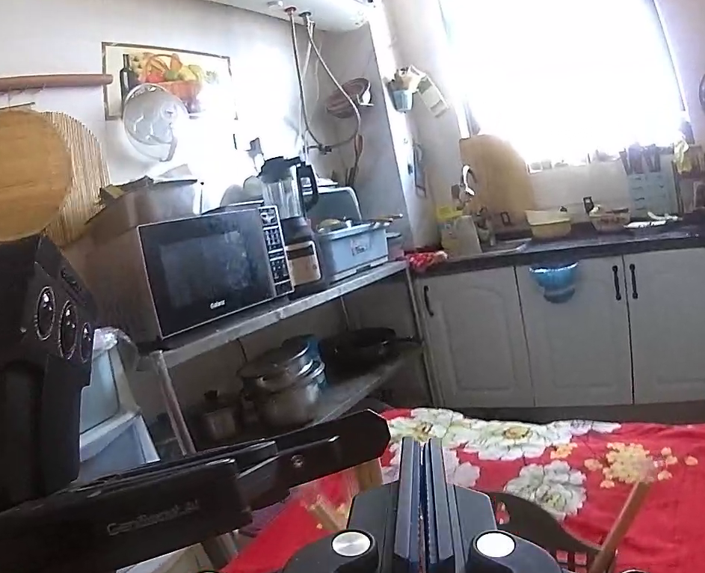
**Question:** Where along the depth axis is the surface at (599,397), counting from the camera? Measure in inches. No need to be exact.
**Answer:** ~61 inches

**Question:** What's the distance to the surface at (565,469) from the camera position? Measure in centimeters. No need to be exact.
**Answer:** ~49 centimeters

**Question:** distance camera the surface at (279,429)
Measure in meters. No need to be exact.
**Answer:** ~1.28 meters

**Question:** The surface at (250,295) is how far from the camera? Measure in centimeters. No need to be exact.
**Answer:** ~119 centimeters

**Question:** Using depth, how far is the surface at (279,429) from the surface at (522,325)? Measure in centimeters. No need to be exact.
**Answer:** ~98 centimeters

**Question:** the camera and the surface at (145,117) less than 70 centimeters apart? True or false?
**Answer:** False

